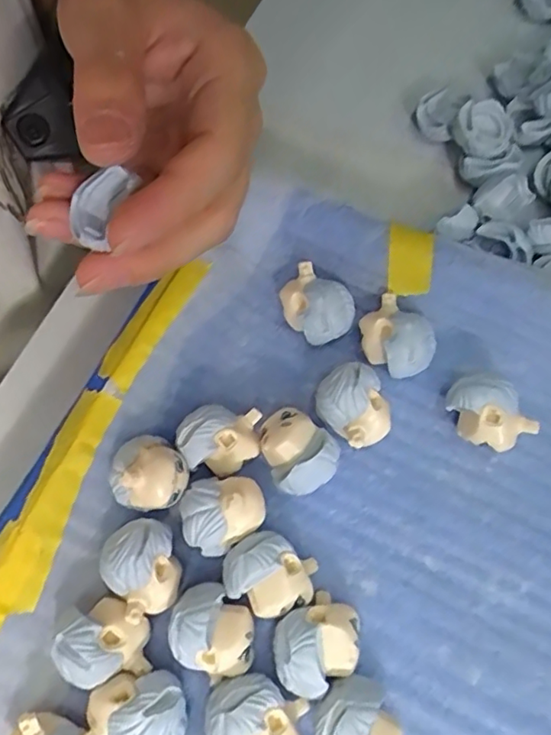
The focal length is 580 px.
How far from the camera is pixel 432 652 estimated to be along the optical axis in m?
0.182

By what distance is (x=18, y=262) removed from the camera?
10.39 inches

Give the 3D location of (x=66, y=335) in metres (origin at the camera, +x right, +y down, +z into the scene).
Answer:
(-0.084, -0.013, 0.232)

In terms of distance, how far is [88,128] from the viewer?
15.2 centimetres

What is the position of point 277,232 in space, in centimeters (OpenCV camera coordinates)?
(0.1, -5.2, 22.4)

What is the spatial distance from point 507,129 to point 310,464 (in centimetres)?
16.1

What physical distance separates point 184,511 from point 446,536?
3.46 inches

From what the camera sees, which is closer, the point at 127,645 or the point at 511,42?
the point at 127,645

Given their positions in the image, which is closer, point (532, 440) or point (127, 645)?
point (127, 645)

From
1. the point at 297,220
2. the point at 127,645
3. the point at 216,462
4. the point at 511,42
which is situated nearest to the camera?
the point at 127,645

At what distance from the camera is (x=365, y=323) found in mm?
210

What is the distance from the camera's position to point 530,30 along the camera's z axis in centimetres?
27.2

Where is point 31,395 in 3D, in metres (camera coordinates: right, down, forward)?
(-0.094, 0.011, 0.224)

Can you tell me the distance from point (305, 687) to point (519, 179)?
199 millimetres

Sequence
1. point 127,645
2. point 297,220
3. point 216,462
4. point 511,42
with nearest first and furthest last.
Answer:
1. point 127,645
2. point 216,462
3. point 297,220
4. point 511,42

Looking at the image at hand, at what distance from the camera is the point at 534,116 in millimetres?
240

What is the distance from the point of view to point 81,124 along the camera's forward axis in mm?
154

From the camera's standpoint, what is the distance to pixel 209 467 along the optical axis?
0.197 metres

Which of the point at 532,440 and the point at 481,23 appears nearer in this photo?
the point at 532,440

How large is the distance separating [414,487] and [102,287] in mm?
122

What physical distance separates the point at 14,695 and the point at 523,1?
35.9cm

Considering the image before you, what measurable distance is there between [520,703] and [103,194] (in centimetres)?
19.4

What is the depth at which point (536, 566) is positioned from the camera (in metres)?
0.190
